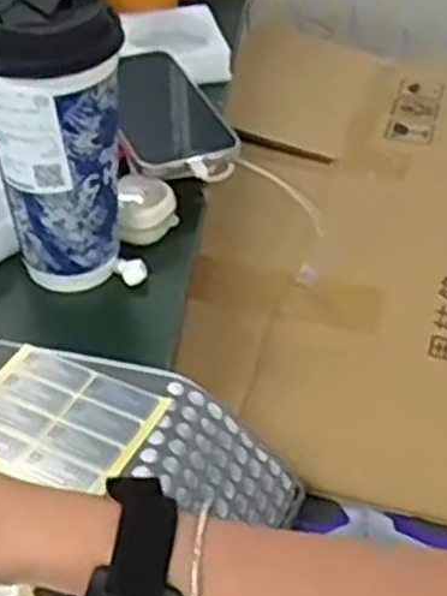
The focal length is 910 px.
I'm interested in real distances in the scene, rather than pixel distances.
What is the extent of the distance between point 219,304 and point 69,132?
0.271 meters

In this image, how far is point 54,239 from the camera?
0.569 metres

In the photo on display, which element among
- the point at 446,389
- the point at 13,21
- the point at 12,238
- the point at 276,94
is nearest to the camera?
the point at 13,21

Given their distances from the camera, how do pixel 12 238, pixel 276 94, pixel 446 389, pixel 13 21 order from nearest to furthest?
pixel 13 21 → pixel 12 238 → pixel 446 389 → pixel 276 94

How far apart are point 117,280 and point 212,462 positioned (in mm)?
152

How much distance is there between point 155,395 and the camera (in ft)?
1.748

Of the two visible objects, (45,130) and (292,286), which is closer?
(45,130)

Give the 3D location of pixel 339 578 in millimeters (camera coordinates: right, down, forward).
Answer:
(43, 105, 337)

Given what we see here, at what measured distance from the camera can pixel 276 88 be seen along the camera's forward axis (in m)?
1.178

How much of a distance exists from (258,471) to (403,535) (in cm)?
10.9

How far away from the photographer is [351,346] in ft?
2.328

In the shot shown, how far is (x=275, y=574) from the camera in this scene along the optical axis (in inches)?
13.18

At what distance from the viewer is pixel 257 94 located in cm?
119.4

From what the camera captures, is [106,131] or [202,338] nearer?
[106,131]

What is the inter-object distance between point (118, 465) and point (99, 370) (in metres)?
0.073

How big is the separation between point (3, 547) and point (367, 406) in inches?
15.43

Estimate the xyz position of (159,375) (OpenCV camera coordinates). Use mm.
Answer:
(-39, 47, 544)

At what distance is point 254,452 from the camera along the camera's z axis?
1.818 feet

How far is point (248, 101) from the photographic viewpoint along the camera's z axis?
1202 millimetres

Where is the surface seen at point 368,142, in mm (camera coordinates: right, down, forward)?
(141, -152, 910)

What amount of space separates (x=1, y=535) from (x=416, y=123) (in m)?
0.743

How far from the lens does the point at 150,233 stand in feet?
2.070

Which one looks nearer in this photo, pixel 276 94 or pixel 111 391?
pixel 111 391
